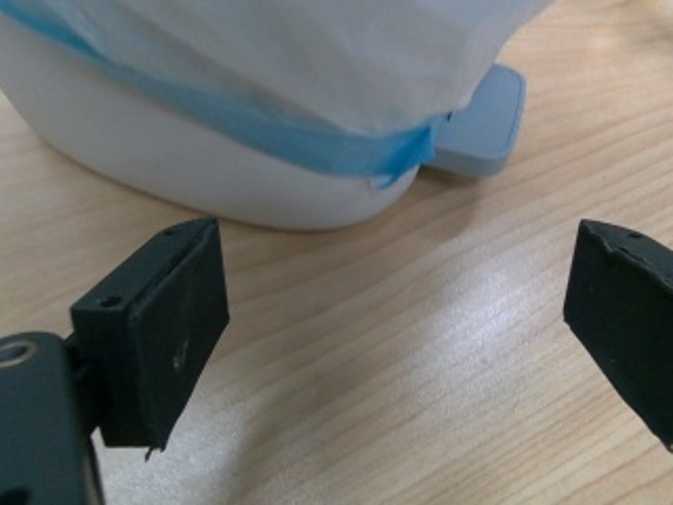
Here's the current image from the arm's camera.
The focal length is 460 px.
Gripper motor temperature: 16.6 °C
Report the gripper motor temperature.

16.6 °C

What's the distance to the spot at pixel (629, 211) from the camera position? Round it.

8 in

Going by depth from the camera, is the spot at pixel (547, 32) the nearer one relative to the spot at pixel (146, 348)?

no

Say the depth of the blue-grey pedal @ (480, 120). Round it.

7 in

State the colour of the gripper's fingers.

The gripper's fingers are black.

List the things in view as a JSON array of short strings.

["white rounded container with a liner", "blue band", "blue-grey pedal", "wood-grain surface", "gripper fingers"]

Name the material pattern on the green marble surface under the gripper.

It's light wood grain, not green marble.

